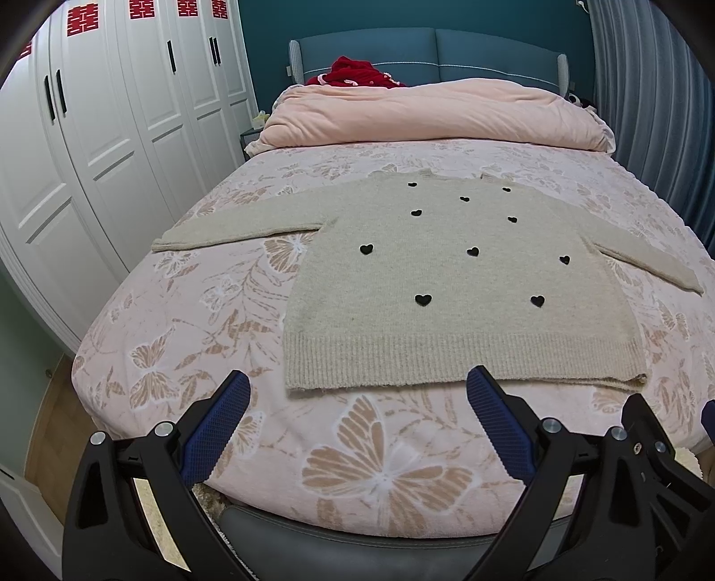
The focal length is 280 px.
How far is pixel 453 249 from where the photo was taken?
436mm

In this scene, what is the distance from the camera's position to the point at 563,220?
0.49 meters

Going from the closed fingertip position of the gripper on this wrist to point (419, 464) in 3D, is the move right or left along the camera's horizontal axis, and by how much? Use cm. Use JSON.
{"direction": "right", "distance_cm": 6.0}

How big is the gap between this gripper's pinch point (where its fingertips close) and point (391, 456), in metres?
0.16

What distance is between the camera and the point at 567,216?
0.49 m

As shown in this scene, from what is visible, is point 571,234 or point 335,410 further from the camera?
point 571,234

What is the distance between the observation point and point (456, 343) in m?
0.31

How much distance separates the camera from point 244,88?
1536 millimetres

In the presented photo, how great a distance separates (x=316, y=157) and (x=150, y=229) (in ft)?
2.89

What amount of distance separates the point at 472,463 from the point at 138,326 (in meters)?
0.53

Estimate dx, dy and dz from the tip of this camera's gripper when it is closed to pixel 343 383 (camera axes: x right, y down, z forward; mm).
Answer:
(-14, 65, 156)

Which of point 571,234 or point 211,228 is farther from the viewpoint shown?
point 211,228

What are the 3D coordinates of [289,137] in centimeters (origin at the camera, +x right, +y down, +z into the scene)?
(-26.5, -61.3, 95.4)

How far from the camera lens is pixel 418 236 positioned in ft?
1.54

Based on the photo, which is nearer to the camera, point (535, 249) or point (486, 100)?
point (535, 249)

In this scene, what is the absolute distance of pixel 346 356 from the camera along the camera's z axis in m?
0.31

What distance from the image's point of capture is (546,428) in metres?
0.06

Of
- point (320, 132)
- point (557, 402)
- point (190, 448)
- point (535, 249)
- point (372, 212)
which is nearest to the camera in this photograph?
point (190, 448)

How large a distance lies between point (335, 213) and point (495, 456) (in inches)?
19.63

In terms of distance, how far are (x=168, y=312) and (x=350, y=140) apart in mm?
880

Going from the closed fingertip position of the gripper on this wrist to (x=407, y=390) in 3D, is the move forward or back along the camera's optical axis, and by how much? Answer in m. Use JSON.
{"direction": "forward", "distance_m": 0.143}

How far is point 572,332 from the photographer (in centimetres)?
28.9

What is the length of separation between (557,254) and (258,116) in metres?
2.01

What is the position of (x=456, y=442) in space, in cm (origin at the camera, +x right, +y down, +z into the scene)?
(9.8, 14.8, 22.9)

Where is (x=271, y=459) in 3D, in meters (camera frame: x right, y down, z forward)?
(-0.085, 0.169, 0.231)

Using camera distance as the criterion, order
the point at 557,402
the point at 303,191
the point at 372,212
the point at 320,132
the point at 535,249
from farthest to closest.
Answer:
the point at 320,132 > the point at 303,191 > the point at 372,212 > the point at 535,249 > the point at 557,402

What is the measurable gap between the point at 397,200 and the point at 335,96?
85.9cm
